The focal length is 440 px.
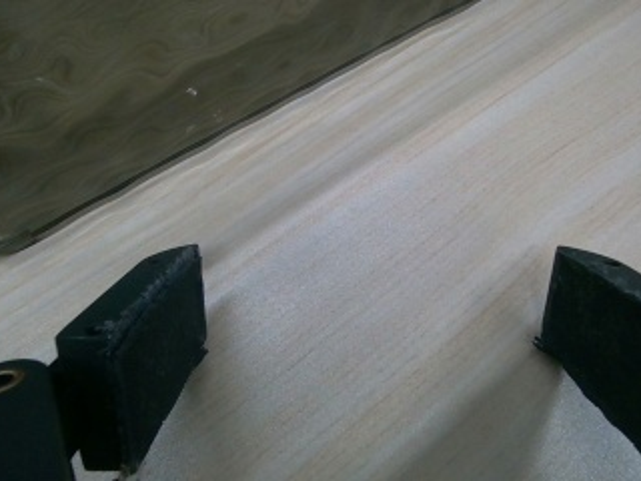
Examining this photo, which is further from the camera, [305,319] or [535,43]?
[535,43]

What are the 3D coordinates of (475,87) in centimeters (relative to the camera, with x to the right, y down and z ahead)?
(5.2, -5.2, 14.4)

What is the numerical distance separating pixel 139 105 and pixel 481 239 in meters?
0.097

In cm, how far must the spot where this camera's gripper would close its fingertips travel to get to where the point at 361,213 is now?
1.8

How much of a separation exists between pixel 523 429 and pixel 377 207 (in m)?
0.066

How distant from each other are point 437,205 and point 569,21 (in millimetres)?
101

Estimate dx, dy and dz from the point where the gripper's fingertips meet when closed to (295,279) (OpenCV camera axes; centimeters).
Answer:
(-2.1, 0.4, 0.2)

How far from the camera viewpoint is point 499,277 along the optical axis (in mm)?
112

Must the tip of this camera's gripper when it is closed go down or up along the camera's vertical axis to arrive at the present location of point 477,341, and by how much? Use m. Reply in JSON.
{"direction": "down", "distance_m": 0.018}

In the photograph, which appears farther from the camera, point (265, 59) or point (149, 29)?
point (265, 59)

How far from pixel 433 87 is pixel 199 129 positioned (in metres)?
0.078

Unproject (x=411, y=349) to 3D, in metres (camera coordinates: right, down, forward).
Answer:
(0.022, 0.027, 0.105)

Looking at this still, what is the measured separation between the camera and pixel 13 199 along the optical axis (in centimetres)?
10.8

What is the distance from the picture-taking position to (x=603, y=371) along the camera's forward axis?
0.238ft

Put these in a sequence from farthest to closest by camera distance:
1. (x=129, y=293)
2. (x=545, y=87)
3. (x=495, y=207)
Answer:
(x=545, y=87), (x=495, y=207), (x=129, y=293)

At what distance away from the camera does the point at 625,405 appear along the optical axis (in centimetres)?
6.8

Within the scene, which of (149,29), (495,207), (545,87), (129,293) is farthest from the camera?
(545,87)

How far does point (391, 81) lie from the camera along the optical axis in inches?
5.75

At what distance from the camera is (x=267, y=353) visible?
10.5 centimetres

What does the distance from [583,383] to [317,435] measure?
0.182ft

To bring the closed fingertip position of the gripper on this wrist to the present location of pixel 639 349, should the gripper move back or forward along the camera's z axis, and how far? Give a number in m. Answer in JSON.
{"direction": "back", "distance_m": 0.048}

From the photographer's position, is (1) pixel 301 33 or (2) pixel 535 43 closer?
(1) pixel 301 33

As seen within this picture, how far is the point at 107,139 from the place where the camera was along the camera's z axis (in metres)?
0.113

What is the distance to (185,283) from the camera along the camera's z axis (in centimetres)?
8.2

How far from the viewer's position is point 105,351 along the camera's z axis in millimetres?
59

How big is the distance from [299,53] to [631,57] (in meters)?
0.118

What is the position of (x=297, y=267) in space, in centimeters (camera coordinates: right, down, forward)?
(-0.6, 0.7, 11.5)
